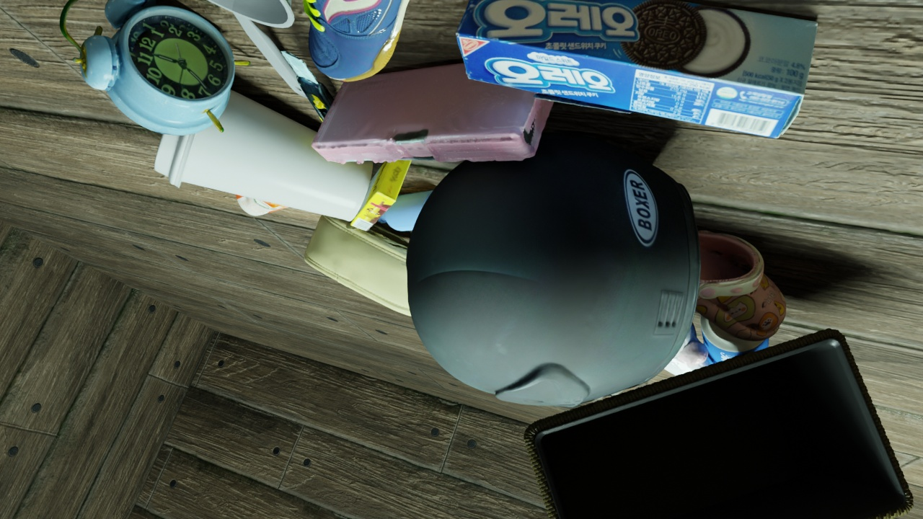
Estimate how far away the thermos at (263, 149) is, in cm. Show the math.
Edges: (161, 136), (370, 180)
Physical size across the line of sight ≈ 24.7 cm
Apparent size = √((370 − 161)² + (180 − 136)²) = 214 px
Focal length ≈ 660 px
Distance = focal length × physical size ÷ apparent size = 660 × 24.7 ÷ 214 = 76.2 cm
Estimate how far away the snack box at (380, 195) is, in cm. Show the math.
Edges: (400, 160), (364, 231)
Physical size across the line of sight ≈ 9.9 cm
Apparent size = √((400 − 364)² + (231 − 160)²) = 80 px
Distance = focal length × physical size ÷ apparent size = 660 × 9.9 ÷ 80 = 81.7 cm
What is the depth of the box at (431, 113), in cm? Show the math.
Edges: (327, 112), (550, 112)
Physical size across the line of sight ≈ 19.4 cm
Apparent size = 550 − 327 = 223 px
Distance = focal length × physical size ÷ apparent size = 660 × 19.4 ÷ 223 = 57.4 cm
